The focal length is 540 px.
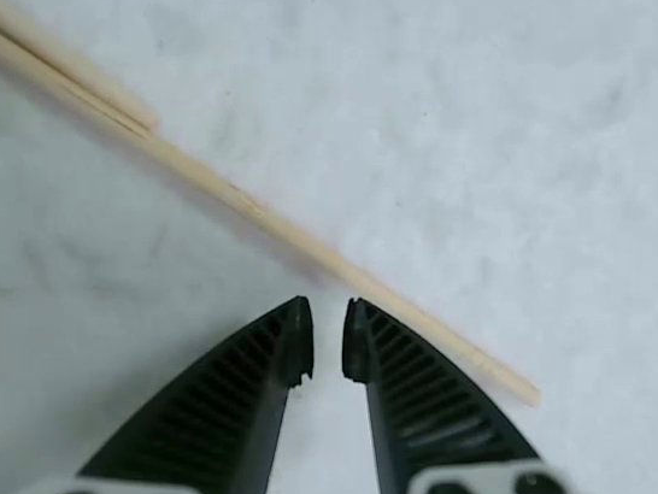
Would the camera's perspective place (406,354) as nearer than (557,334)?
Yes

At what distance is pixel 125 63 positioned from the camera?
15.2 cm

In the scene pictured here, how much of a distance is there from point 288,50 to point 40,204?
8.0cm

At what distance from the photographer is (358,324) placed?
0.402ft

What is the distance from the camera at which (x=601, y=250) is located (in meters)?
0.184

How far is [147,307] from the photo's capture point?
148mm

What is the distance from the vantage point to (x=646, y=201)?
0.189 metres

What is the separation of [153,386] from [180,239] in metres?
0.040

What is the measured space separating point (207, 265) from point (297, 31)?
0.073m

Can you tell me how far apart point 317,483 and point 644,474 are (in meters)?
0.119

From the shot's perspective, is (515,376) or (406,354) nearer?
(406,354)

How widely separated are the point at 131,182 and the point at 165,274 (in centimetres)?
2.6

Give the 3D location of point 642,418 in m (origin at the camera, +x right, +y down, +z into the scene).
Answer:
(0.111, 0.061, 0.187)

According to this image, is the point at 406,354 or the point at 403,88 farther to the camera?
the point at 403,88

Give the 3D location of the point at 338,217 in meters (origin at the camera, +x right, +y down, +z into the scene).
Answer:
(0.003, -0.009, 0.162)

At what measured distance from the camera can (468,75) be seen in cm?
17.4

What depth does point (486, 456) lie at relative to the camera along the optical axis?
0.085 m

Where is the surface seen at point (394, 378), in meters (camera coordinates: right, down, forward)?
(0.013, 0.026, 0.104)

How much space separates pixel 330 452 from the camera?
159mm

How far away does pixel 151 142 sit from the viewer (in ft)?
0.495

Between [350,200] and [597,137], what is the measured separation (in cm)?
9.2
